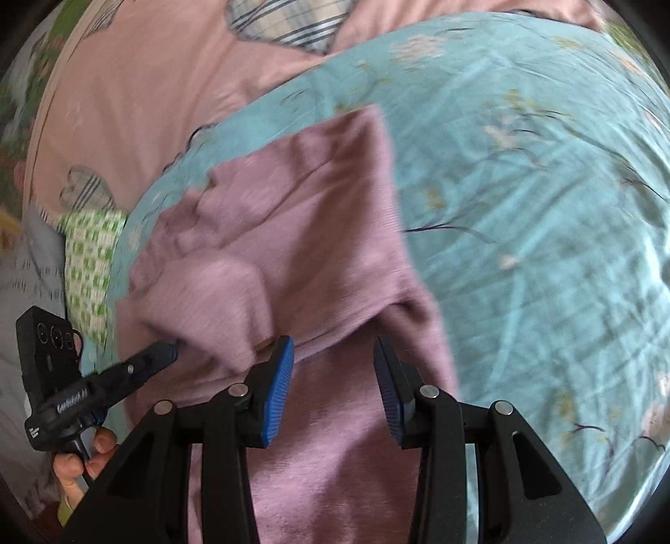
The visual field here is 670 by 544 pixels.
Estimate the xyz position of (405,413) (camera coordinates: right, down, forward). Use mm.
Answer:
(23, 42, 70)

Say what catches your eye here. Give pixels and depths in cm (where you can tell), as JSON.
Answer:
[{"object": "green checked cloth", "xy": [92, 259]}, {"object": "teal floral quilt", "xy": [522, 209], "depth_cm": 13.8}]

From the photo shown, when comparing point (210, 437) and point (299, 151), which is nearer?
point (210, 437)

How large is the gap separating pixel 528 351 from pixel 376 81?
285 millimetres

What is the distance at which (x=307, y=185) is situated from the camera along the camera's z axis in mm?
229

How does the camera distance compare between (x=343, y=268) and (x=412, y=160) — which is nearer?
(x=343, y=268)

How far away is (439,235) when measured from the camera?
0.556 feet

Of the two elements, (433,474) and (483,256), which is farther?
(483,256)

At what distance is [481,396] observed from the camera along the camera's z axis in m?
0.12

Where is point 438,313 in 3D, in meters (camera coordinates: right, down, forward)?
(0.066, 0.023, 0.152)

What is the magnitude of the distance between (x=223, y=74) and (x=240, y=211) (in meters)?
0.24

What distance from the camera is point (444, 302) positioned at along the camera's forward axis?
15.2 cm

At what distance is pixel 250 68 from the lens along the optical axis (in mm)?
273

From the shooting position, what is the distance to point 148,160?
35.9 centimetres

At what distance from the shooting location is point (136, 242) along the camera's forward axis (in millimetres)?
400

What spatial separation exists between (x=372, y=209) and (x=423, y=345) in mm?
95

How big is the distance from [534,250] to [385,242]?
10.2 centimetres

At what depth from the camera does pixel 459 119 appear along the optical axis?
6.68 inches
